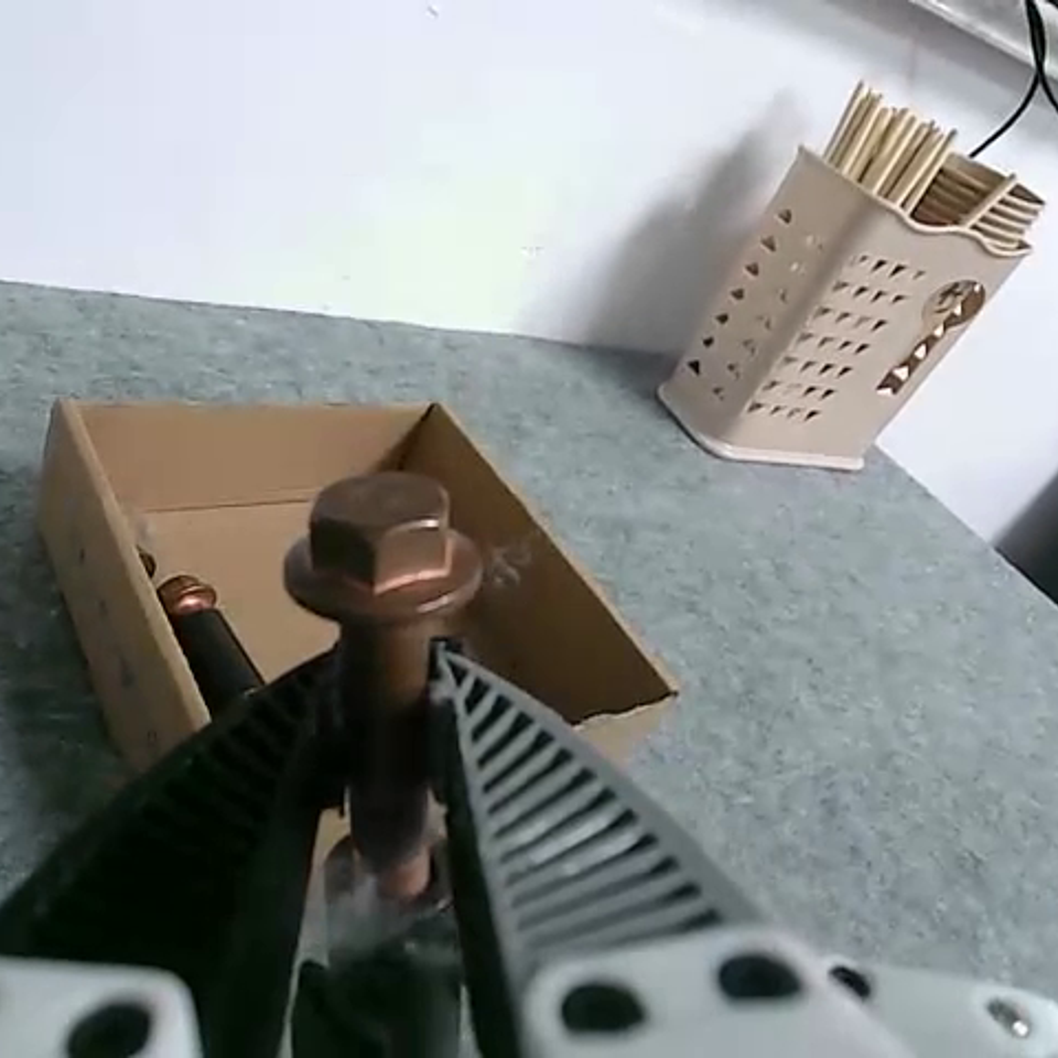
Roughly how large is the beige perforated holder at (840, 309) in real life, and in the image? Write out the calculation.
True size ≈ 15.8 cm
Edges: (761, 460), (904, 217)
Size in the image = √((904 - 761)² + (460 - 217)²) = 282 px
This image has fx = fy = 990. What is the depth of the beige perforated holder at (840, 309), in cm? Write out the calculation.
Depth = focal length · true size / size in the image = 990 · 15.8 / 282 = 55.5 cm
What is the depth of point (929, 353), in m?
0.611
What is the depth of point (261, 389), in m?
0.458
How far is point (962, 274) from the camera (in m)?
0.569
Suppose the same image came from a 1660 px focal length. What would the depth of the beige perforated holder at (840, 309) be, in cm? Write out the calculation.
Depth = focal length · true size / size in the image = 1660 · 15.8 / 282 = 93.0 cm
